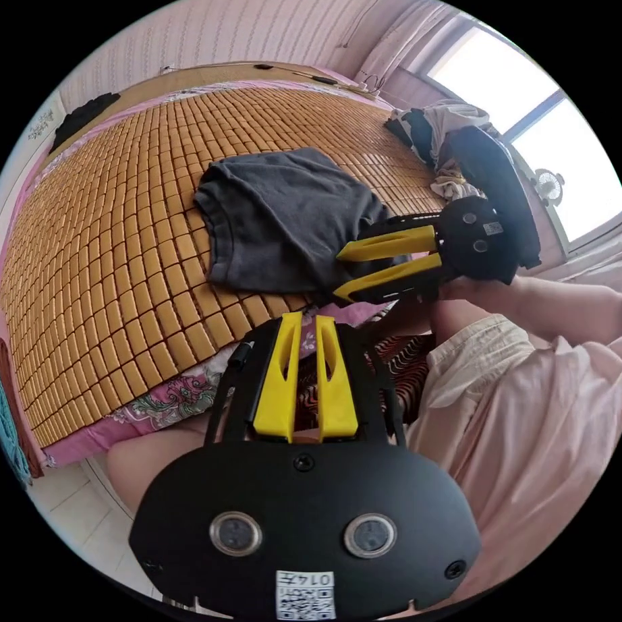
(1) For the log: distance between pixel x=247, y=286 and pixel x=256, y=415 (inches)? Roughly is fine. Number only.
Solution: 7
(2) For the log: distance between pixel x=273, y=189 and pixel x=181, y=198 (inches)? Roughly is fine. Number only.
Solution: 6
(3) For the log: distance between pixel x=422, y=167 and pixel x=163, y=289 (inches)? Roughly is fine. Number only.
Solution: 32
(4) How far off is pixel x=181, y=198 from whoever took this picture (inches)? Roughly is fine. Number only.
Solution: 8
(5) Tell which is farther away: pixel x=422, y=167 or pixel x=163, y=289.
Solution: pixel x=422, y=167
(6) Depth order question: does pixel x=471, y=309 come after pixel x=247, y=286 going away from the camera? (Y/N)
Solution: Y.
